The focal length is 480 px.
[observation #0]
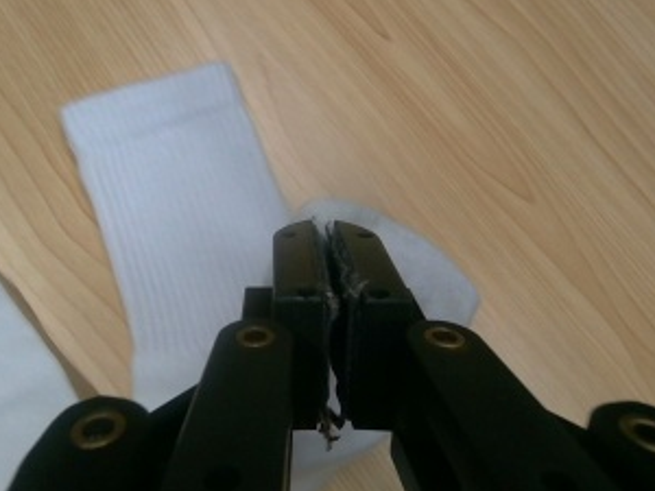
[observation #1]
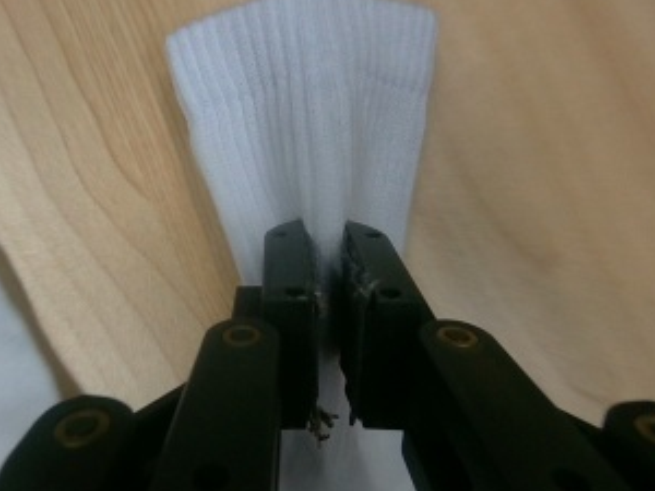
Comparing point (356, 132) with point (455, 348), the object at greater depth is point (356, 132).
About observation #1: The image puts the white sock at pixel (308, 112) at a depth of 0.104 metres.
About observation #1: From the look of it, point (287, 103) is 0.105 metres from the camera.
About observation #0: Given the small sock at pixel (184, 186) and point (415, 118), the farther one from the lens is point (415, 118).
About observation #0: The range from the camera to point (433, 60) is 0.228 metres.
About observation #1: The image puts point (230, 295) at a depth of 0.123 metres.
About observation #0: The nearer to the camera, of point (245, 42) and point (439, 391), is point (439, 391).
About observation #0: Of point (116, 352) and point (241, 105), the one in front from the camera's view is point (116, 352).
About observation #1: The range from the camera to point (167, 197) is 0.120 metres.
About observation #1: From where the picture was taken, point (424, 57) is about 0.119 metres away.
